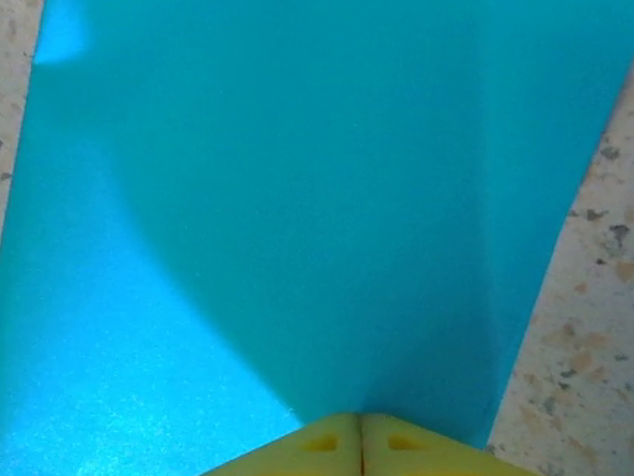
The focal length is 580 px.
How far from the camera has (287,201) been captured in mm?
95

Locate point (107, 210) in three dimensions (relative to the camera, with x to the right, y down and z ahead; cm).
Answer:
(-4.1, -0.5, 11.5)

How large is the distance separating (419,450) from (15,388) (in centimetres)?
10.0

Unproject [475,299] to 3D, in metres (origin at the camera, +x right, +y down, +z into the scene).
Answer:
(0.023, 0.009, 0.082)

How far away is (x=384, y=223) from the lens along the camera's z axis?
8.7 cm

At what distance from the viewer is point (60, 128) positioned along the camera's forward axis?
0.118m

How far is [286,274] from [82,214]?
48 mm

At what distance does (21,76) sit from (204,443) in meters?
0.085

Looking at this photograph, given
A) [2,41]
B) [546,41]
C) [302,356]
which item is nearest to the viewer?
[546,41]

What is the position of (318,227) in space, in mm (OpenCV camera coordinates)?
(0, -2, 93)

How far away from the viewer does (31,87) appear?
12.1 centimetres

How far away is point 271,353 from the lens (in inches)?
3.93

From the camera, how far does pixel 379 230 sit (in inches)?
3.46

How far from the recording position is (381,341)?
0.090 m

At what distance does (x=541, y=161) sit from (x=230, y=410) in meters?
0.069

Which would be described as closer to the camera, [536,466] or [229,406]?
[536,466]

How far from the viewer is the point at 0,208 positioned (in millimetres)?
131

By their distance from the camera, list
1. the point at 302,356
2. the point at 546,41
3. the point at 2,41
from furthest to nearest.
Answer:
the point at 2,41
the point at 302,356
the point at 546,41

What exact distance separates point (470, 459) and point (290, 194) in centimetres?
4.8

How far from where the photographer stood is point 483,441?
0.085 m

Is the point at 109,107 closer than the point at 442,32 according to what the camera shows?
No

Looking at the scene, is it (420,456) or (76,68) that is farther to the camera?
(76,68)

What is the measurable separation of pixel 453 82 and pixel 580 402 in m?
0.048
